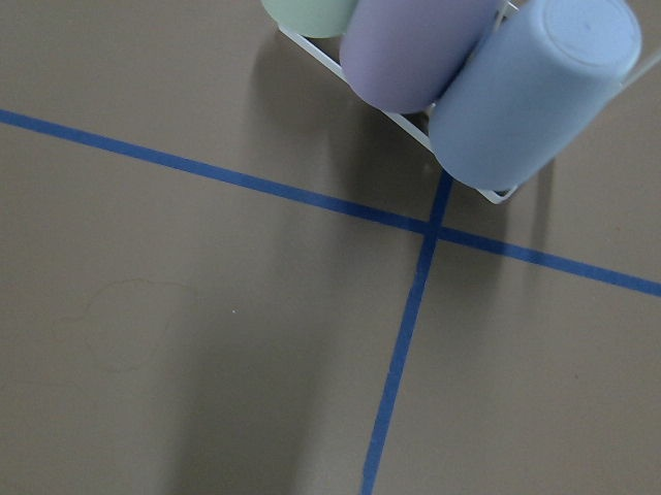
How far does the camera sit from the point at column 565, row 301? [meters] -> 0.352 m
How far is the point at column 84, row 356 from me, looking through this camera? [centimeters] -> 34.6 cm
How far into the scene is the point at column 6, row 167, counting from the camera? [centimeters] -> 36.5 cm
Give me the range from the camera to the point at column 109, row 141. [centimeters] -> 36.8 cm
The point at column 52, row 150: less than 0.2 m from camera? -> no
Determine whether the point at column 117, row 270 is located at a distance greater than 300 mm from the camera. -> yes
